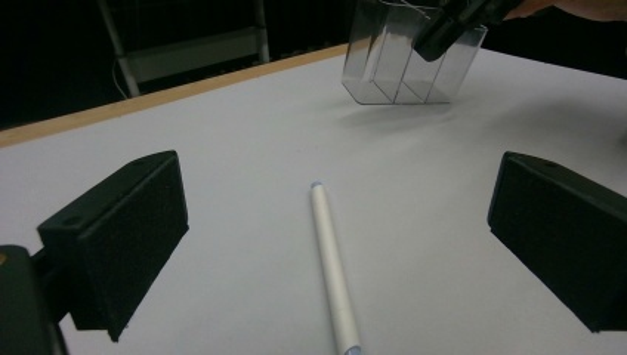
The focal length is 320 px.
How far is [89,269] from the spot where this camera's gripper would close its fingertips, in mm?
76

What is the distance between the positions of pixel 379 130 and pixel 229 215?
0.199 meters

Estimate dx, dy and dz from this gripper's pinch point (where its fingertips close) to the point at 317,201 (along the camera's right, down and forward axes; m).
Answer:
(-0.006, 0.013, 0.144)

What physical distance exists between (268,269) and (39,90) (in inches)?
78.89

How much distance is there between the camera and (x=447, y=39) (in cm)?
30.3

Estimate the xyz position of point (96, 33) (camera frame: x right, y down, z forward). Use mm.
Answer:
(-1006, -671, 1485)

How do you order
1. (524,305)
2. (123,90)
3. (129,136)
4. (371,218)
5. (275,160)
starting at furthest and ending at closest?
(123,90), (129,136), (275,160), (371,218), (524,305)

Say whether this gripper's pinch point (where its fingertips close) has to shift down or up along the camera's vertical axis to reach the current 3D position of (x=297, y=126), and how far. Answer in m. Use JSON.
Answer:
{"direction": "up", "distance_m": 0.066}

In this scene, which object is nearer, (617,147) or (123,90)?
(617,147)

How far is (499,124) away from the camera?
1.237 ft

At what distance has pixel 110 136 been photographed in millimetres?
369

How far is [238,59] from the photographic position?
189.6 cm

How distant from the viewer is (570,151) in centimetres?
32.7

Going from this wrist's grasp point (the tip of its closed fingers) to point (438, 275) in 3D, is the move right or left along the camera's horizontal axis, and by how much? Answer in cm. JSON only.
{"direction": "right", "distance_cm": 7.4}

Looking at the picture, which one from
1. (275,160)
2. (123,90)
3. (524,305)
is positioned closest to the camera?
(524,305)

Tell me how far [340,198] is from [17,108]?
206.9 centimetres

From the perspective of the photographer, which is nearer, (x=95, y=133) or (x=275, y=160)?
(x=275, y=160)

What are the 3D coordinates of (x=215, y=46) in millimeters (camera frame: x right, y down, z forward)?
(-535, -720, 1763)

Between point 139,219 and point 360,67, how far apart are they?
343 millimetres

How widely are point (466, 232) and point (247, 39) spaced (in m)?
1.872

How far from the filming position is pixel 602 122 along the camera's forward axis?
0.375 meters

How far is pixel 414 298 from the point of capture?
0.200m

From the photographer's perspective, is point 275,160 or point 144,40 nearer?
point 275,160

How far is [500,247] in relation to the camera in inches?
9.06

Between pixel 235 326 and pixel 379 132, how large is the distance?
0.846 feet

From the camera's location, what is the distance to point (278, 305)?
7.81 inches

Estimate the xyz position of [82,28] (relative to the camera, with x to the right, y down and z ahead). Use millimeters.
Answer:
(-1090, -702, 1505)
